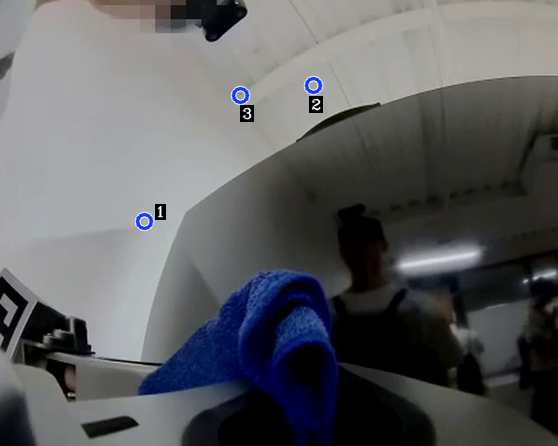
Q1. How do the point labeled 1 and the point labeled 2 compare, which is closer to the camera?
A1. The point labeled 1.

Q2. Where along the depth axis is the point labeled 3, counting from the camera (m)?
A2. 1.39 meters.

